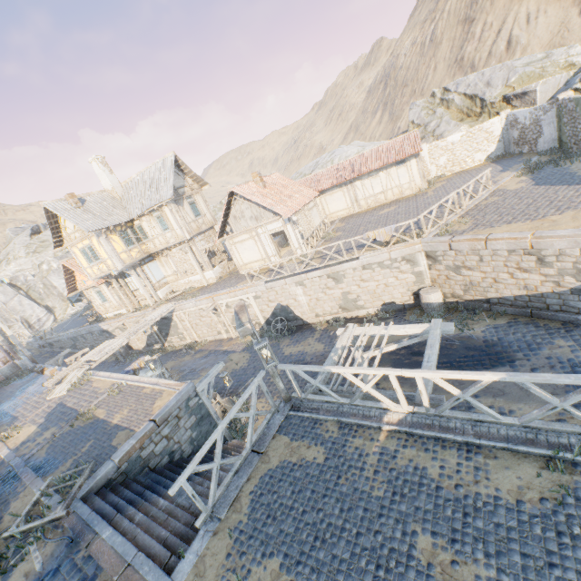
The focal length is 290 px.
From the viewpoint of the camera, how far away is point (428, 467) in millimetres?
4828

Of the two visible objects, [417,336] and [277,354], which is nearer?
[417,336]

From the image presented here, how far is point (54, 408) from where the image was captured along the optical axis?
13305 millimetres

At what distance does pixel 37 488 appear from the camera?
27.5ft

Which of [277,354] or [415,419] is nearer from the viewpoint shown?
[415,419]

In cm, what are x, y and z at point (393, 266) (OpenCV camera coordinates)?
(523, -122, 1475)

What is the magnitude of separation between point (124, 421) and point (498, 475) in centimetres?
1060

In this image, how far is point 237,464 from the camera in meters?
6.18

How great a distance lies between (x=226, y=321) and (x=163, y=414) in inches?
429

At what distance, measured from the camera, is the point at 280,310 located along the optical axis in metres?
18.5

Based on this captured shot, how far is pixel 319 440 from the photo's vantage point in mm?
6152

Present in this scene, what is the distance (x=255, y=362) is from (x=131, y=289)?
15804 mm

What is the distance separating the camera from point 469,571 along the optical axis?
3.59 m

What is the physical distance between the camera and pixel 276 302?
18328 millimetres

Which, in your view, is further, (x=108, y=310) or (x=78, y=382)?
(x=108, y=310)

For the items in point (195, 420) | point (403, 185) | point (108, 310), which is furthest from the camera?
point (108, 310)

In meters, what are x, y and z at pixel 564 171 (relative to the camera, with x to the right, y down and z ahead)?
(14.07, -6.14, 14.94)

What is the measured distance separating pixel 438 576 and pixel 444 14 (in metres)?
77.5

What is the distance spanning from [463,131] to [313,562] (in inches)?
1225

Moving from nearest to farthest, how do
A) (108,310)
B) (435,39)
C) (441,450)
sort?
(441,450), (108,310), (435,39)

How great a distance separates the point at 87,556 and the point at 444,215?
57.0 ft

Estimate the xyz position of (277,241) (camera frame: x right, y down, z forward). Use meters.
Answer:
(-1.12, -4.19, 24.62)

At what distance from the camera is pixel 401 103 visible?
5678 cm
